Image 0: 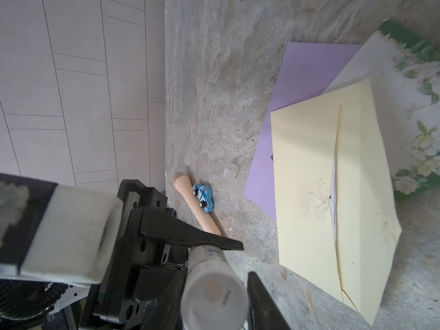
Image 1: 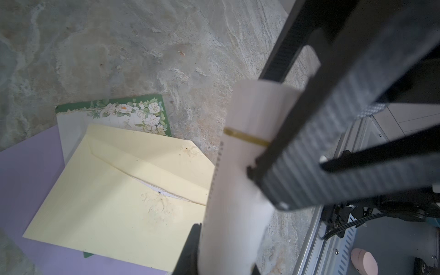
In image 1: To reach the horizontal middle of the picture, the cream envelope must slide right.
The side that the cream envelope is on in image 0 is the right.
